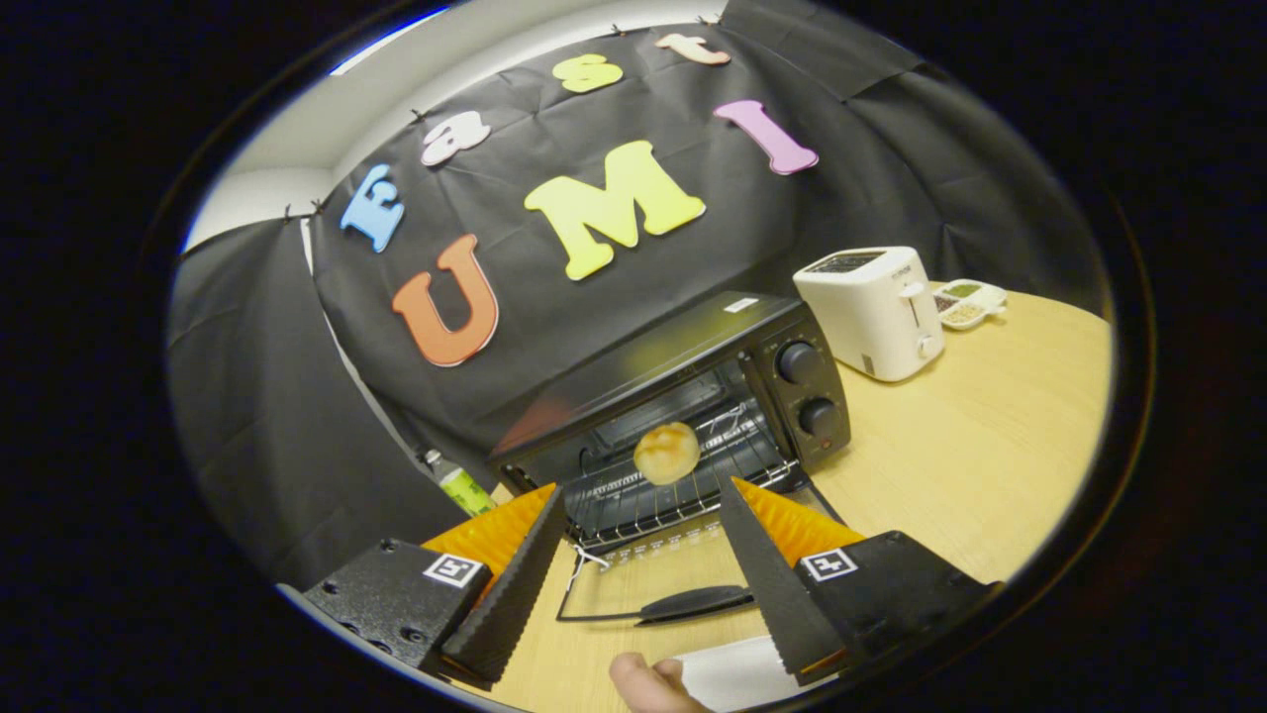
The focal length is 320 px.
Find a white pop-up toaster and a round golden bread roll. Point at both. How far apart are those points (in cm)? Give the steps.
White pop-up toaster: at (864, 288), depth ≈ 27.8 cm
Round golden bread roll: at (666, 454), depth ≈ 28.8 cm
Difference across the image ≈ 28.7 cm
Depth difference = 28.8 - 27.8 = 1.0 cm
Distance = √(difference across the image² + depth difference²) = √(28.7² + 1.0²) = 28.7 cm
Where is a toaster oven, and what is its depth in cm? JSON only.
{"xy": [609, 402], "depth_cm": 25.4}
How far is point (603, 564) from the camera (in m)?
0.314
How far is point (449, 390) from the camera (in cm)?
73.8
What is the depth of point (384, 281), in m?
0.711
